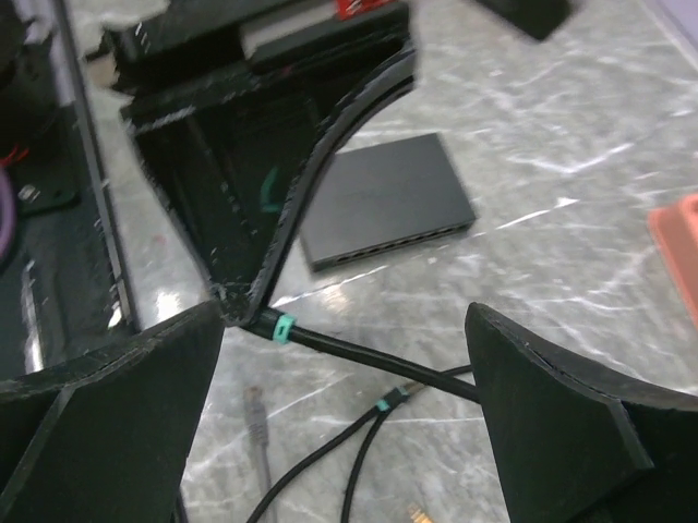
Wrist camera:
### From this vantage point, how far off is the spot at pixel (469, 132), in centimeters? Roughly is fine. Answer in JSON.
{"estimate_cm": 46}

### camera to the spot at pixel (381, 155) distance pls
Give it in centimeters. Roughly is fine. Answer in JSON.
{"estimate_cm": 40}

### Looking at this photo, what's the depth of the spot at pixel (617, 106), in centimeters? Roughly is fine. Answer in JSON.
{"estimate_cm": 50}

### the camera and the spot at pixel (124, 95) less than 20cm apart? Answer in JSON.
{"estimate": true}

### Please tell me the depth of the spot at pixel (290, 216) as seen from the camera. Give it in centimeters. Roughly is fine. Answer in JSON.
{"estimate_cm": 16}

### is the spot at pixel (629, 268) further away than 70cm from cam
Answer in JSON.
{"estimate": false}

